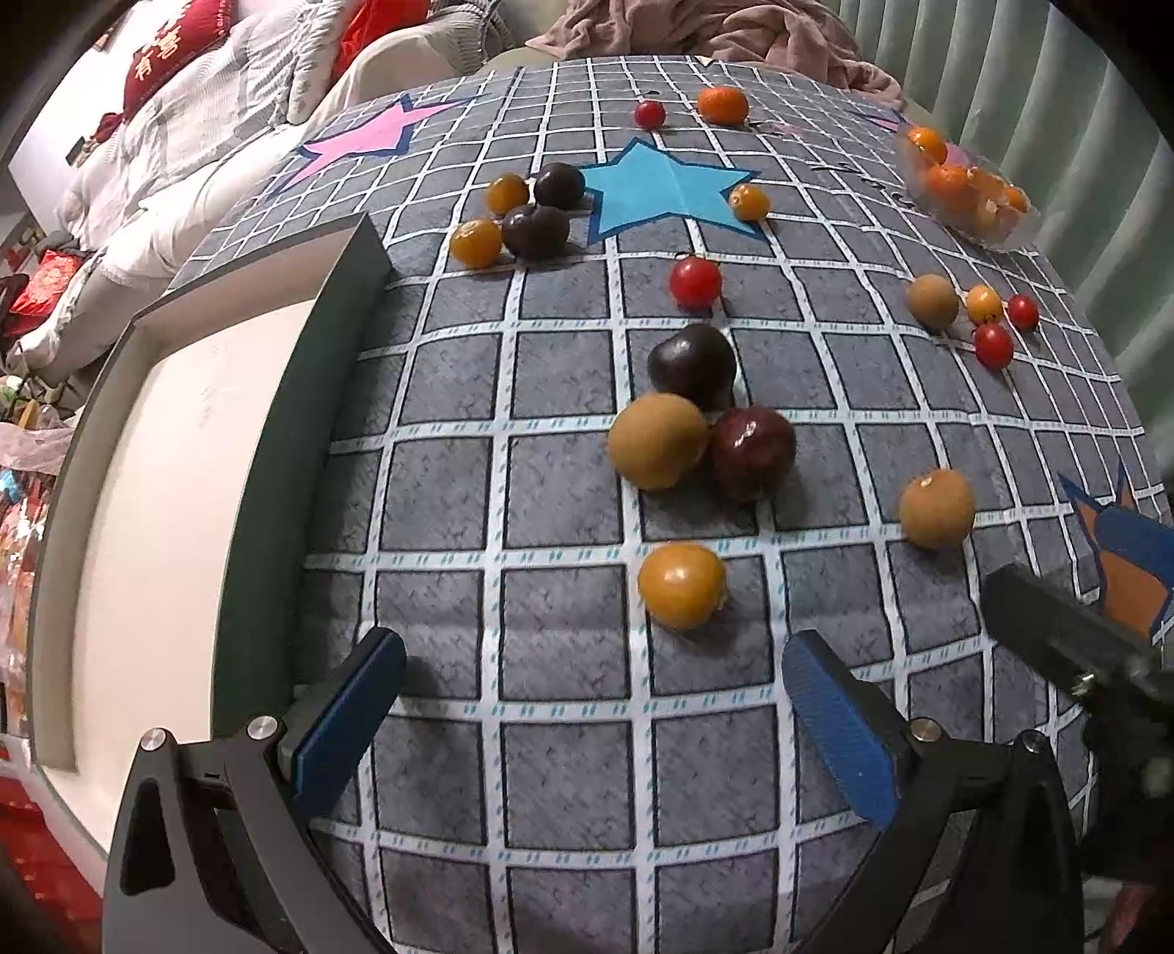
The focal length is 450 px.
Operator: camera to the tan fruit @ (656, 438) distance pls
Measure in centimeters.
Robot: 11.4 centimeters.
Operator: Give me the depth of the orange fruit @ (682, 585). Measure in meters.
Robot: 0.104 meters.
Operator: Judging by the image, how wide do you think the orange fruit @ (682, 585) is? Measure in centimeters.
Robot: 2.2 centimeters.
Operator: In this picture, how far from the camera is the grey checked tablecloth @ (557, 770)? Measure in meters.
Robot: 0.103 meters.
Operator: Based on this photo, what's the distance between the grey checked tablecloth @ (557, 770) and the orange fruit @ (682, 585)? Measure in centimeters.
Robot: 5.8 centimeters.
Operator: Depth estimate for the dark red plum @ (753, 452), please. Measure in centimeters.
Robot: 11.3 centimeters.
